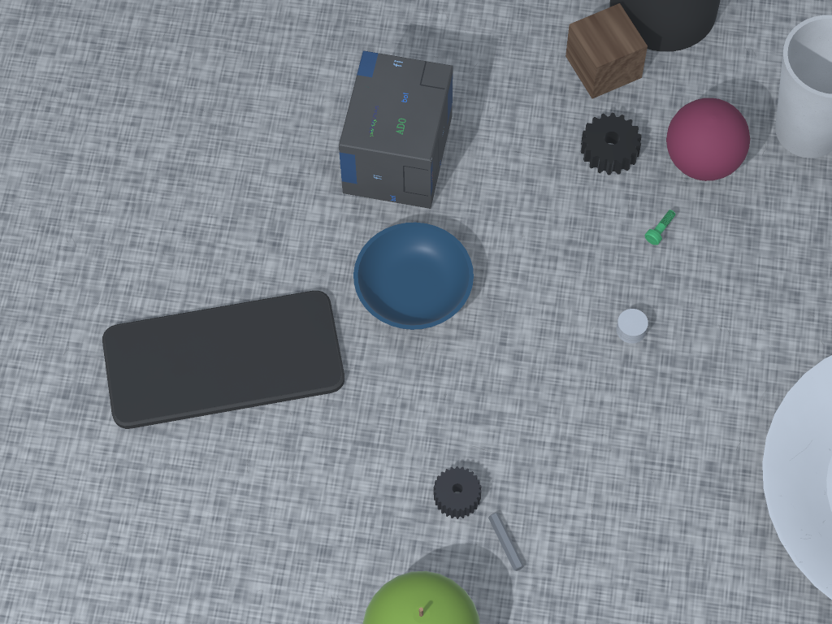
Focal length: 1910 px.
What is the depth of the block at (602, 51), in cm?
140.7
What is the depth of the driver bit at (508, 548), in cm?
122.1
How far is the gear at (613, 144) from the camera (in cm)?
129.5
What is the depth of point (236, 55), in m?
1.374
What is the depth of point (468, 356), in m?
1.268
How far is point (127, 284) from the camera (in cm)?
129.4
